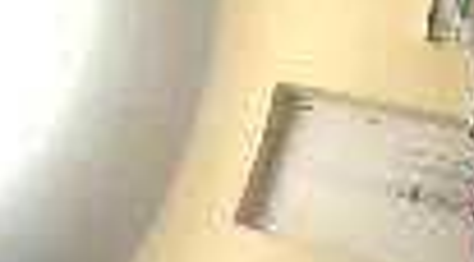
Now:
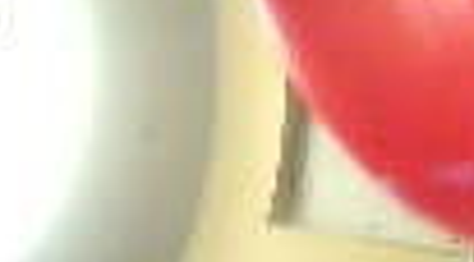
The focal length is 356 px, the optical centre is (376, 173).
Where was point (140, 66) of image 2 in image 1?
[135, 43]
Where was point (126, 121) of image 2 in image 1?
[110, 94]
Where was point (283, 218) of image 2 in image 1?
[248, 219]
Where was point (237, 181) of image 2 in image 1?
[207, 175]
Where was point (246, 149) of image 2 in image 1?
[222, 145]
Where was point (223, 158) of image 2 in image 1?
[197, 150]
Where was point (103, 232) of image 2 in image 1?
[66, 200]
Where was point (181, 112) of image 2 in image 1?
[166, 97]
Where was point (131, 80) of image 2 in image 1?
[123, 55]
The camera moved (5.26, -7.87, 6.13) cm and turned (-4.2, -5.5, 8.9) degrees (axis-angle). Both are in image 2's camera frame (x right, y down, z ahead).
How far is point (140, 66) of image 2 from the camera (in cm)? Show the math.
Same point in image 1: (135, 43)
Lens distortion: too large to triangulate
Estimated depth ~ 270.9 cm
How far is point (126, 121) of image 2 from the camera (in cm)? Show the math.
Same point in image 1: (110, 94)
Lens distortion: too large to triangulate
Estimated depth ~ 267.1 cm
